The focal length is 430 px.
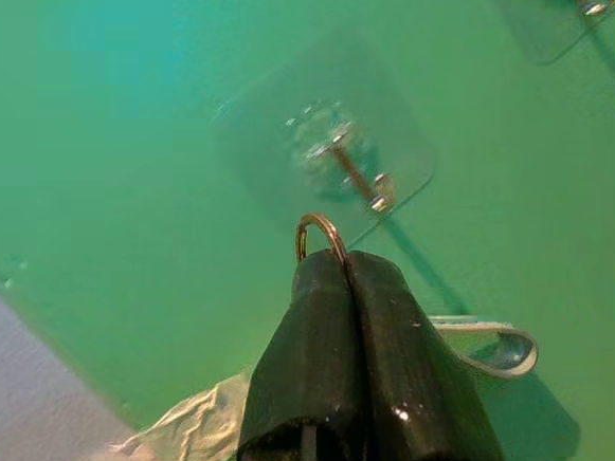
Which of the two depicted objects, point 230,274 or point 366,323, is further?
point 230,274

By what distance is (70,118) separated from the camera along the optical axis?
5.06 inches

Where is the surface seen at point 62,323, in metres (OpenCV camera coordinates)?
(-0.076, 0.029, 0.133)

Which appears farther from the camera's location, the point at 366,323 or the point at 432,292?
the point at 432,292

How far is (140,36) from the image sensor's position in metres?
0.130

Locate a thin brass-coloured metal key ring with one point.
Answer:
(321,233)

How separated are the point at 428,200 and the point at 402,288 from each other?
7.4 centimetres

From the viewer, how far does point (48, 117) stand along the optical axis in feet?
0.418

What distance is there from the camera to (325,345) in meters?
0.065

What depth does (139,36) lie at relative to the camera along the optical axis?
130 millimetres

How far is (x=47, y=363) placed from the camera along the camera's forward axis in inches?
5.35

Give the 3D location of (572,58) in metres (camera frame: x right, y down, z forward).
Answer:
(0.092, -0.060, 0.149)

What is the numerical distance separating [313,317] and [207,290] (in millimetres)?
76

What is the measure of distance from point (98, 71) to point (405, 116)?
0.096m

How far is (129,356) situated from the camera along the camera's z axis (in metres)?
0.137

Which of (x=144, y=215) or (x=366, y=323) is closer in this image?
(x=366, y=323)

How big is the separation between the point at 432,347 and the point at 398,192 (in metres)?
0.085

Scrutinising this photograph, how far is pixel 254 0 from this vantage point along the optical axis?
0.135m

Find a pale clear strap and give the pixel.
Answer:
(493, 344)
